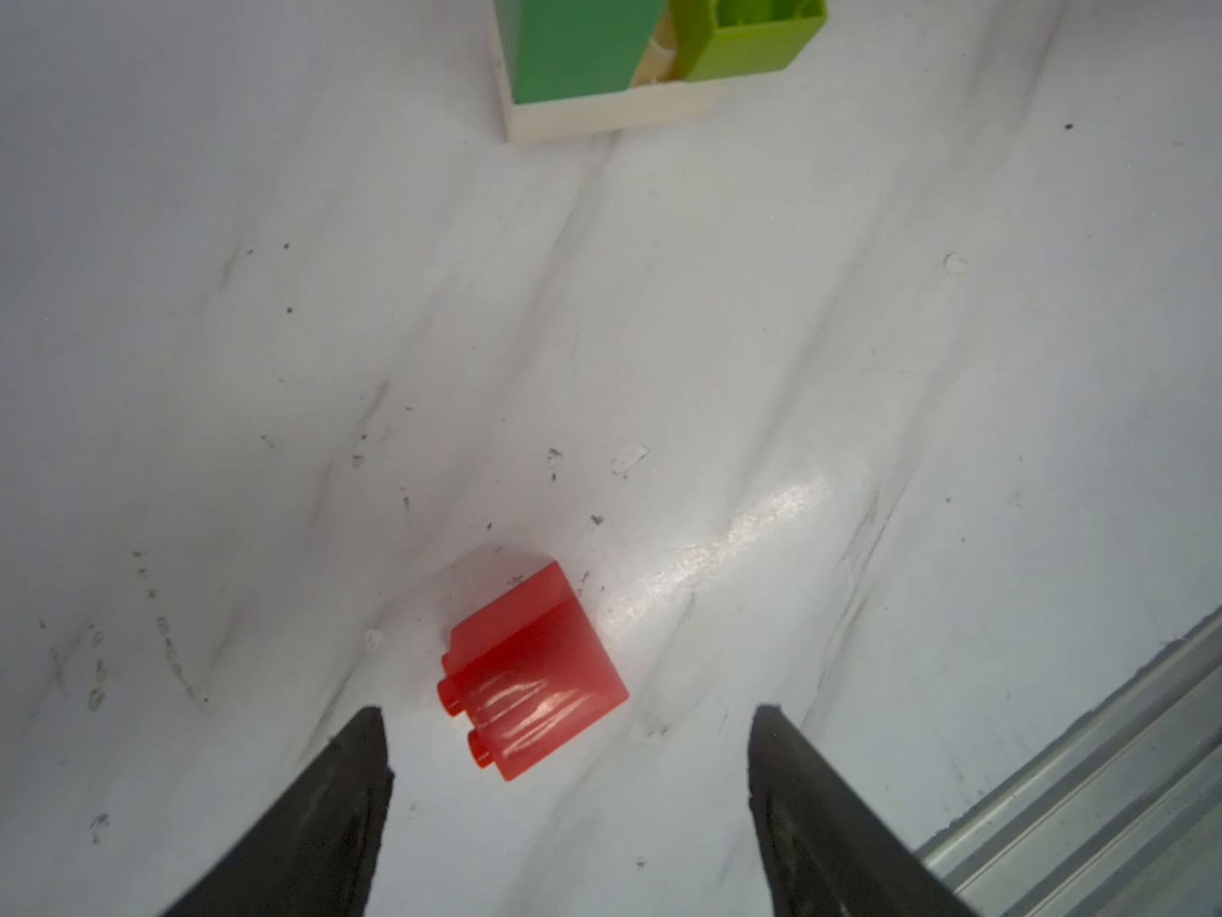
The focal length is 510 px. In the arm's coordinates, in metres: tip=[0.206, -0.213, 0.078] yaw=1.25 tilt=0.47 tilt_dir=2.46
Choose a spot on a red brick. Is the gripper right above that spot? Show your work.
Red brick: pixel (529, 674)
Spot straight below the gripper: (545, 655)
Offset right in the image: about -0.005 m
Offset up in the image: about -0.005 m
Image right, in the arm's axes = (cos(yaw), sin(yaw)) = (cos(1.25), sin(1.25)) = (0.315, 0.949)
Image up, in the arm's axes = (-sin(yaw), cos(yaw)) = (-0.949, 0.315)
Move = offset right * image right + offset up * image up = -0.005 * (0.315, 0.949) + (-0.005) * (-0.949, 0.315) = (0.003, -0.006) m
Goal = tip + move = (0.206, -0.213) + (0.003, -0.006) = (0.209, -0.219) m
Distance to move = sqrt(0.003^2 + (-0.006)^2) = 0.007 m
Lined up (within 0.02 m)? 0.007 < 0.02, so yes
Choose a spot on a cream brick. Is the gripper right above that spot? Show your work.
Cream brick: pixel (606, 120)
Spot straight below the gripper: (545, 655)
Offset right in the image: about 0.021 m
Offset up in the image: about 0.138 m
Image right, in the arm's axes = (cos(yaw), sin(yaw)) = (cos(1.25), sin(1.25)) = (0.315, 0.949)
Image up, in the arm's axes = (-sin(yaw), cos(yaw)) = (-0.949, 0.315)
Move = offset right * image right + offset up * image up = 0.021 * (0.315, 0.949) + 0.138 * (-0.949, 0.315) = (-0.124, 0.063) m
Goal = tip + move = (0.206, -0.213) + (-0.124, 0.063) = (0.082, -0.150) m
Distance to move = sqrt((-0.124)^2 + 0.063^2) = 0.139 m
Lined up (within 0.02 m)? 0.139 >= 0.02, so no
